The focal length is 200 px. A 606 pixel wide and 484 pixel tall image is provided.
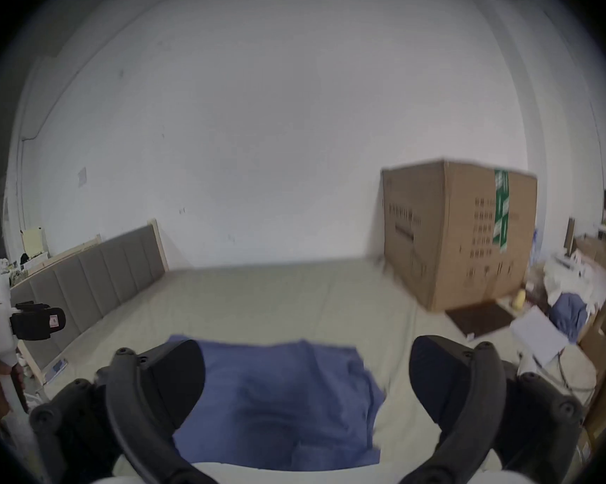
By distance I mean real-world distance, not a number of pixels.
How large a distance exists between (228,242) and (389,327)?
3.343 ft

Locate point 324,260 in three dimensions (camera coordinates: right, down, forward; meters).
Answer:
(0.127, 0.107, 1.169)

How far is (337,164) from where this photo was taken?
1036 millimetres

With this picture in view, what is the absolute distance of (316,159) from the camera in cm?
103.5

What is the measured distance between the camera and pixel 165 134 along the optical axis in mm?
1016

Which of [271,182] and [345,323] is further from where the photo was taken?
[271,182]

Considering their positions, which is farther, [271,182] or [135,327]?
[271,182]

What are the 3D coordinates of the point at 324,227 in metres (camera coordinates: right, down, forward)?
(0.122, -0.081, 1.140)

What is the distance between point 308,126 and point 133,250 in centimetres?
126.4

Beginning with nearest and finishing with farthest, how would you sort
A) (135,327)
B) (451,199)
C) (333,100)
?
(451,199)
(135,327)
(333,100)

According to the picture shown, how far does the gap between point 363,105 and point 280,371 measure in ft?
4.121

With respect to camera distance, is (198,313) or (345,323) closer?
(345,323)

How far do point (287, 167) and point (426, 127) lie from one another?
0.867m

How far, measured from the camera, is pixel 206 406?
319 mm

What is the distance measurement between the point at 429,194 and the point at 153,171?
1581mm

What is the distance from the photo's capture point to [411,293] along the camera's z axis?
2.331 ft

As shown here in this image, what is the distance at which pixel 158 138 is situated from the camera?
1.022 metres

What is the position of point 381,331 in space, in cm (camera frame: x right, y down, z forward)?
(23.7, 26.9, 53.7)

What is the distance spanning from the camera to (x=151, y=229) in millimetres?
1132

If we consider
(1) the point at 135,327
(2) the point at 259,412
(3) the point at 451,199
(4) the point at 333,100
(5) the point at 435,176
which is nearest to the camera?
(2) the point at 259,412

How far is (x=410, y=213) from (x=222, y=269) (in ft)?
3.511

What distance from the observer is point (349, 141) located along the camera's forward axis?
993 millimetres

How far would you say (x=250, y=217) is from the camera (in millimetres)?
1147
